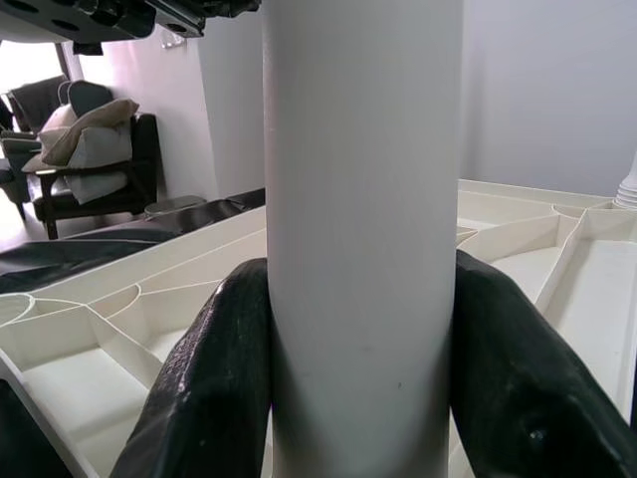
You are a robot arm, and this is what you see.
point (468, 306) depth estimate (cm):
7
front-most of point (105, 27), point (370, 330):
point (370, 330)
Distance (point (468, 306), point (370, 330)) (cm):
2
